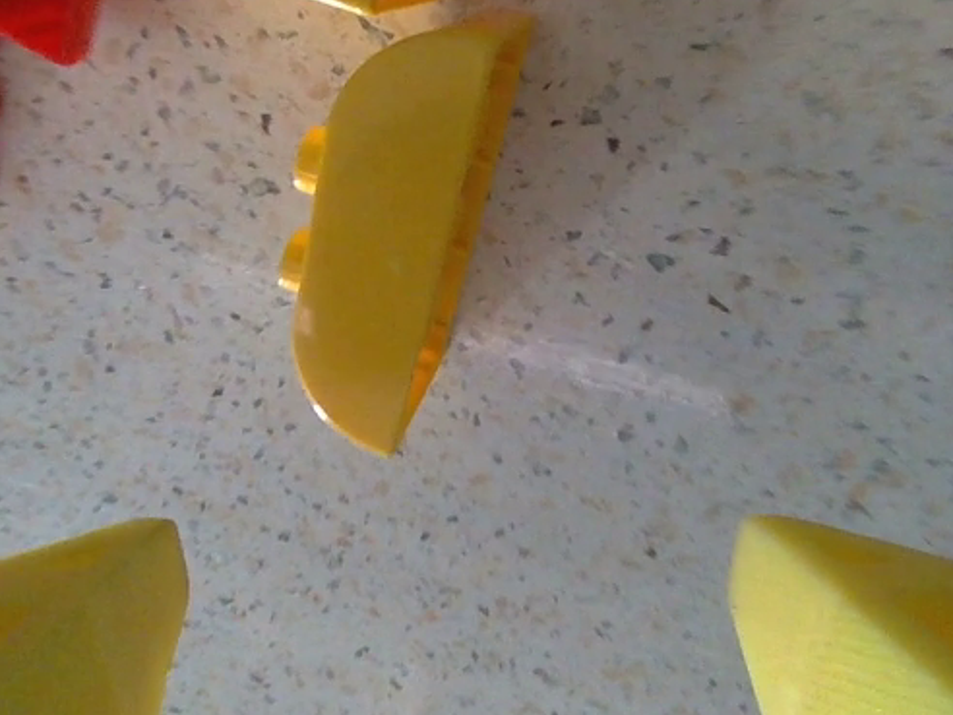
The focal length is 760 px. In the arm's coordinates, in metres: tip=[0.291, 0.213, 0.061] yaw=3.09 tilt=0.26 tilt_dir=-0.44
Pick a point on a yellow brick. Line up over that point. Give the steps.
Yellow brick: at (394, 256)
Where the gripper would land: (520, 365)
Error right in the picture ≈ -0.013 m
Error up in the picture ≈ 0.031 m
Picture right, in the arm's axes = (cos(yaw), sin(yaw)) = (cos(3.09), sin(3.09)) = (-0.999, 0.052)
Picture up, in the arm's axes = (-sin(yaw), cos(yaw)) = (-0.052, -0.999)
Move = error right · picture right + error up · picture up = -0.013 · (-0.999, 0.052) + 0.031 · (-0.052, -0.999) = (0.011, -0.032) m
Goal = tip + move = (0.291, 0.213) + (0.011, -0.032) = (0.302, 0.181) m
Distance to move = √(0.011² + (-0.032)²) = 0.034 m
Lined up before the move (within 0.02 m)? 0.034 ≥ 0.02, so no
